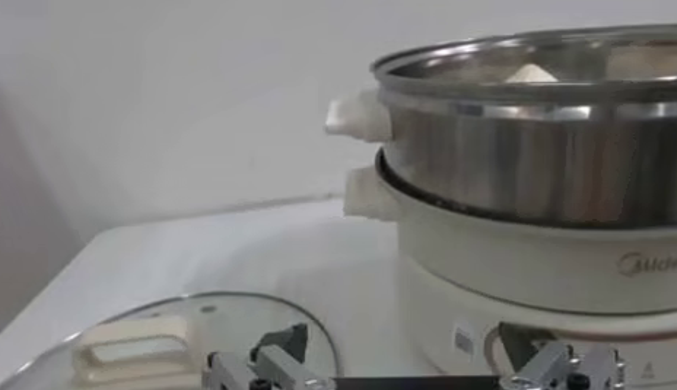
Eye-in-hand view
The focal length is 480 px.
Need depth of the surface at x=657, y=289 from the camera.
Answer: 23.8 cm
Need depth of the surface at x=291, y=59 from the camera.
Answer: 65.4 cm
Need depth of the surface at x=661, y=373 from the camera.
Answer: 25.3 cm
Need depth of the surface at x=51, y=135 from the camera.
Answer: 68.4 cm
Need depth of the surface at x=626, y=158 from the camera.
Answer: 21.2 cm
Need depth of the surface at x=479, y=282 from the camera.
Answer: 28.5 cm
